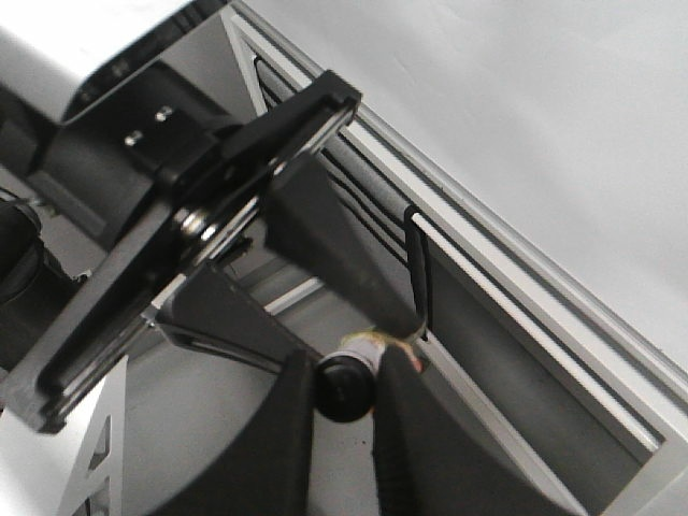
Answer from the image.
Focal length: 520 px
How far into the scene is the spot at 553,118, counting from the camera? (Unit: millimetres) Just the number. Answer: 290
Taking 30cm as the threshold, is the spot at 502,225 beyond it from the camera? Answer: yes
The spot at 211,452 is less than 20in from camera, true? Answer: no
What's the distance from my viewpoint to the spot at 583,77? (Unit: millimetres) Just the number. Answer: 257
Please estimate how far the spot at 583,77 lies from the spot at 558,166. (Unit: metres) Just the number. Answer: 0.061
